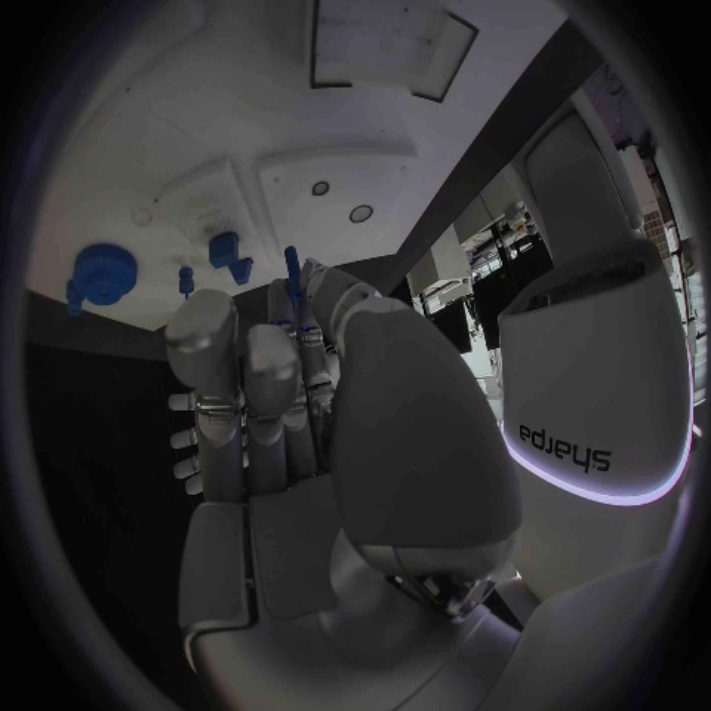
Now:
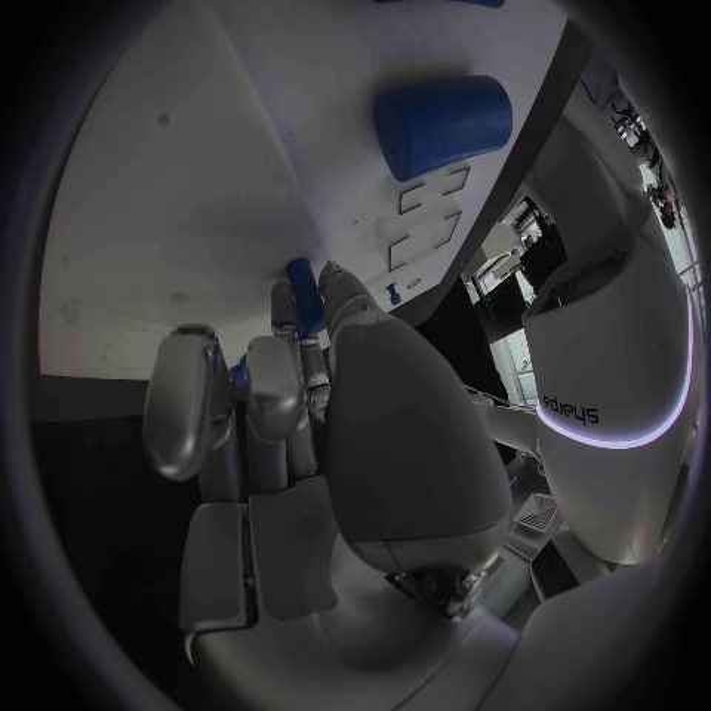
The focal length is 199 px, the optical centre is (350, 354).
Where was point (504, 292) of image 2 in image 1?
[449, 316]
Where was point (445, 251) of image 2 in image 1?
[418, 175]
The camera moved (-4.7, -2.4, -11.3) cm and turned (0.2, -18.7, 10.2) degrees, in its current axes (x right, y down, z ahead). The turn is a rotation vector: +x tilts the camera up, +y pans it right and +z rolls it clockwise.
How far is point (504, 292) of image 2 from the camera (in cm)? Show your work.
Match in image 1: (449, 316)
Lens distortion: too large to triangulate
Depth by eye ≈ 119.7 cm
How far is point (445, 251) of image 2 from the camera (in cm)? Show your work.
Match in image 1: (418, 175)
Lens distortion: too large to triangulate
Depth by eye ≈ 22.8 cm
